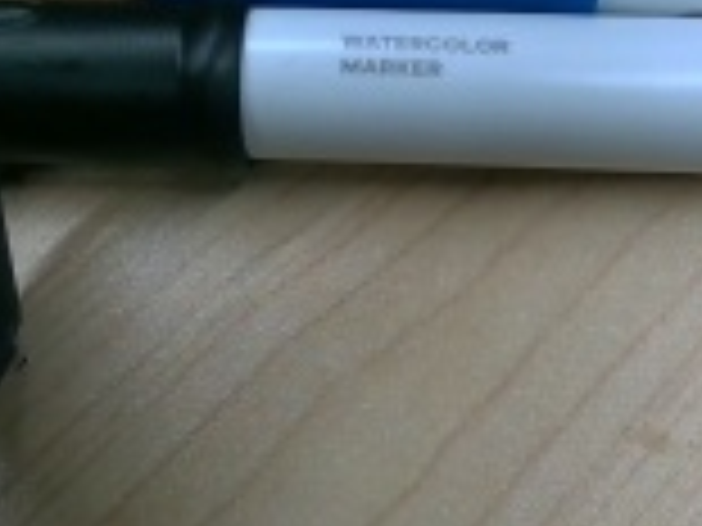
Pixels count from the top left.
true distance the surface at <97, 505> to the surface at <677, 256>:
6.0cm
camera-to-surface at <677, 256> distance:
9.7cm
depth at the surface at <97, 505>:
9.4cm
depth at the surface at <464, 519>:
9.1cm
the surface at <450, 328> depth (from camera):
9.6cm
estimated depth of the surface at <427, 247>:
9.9cm
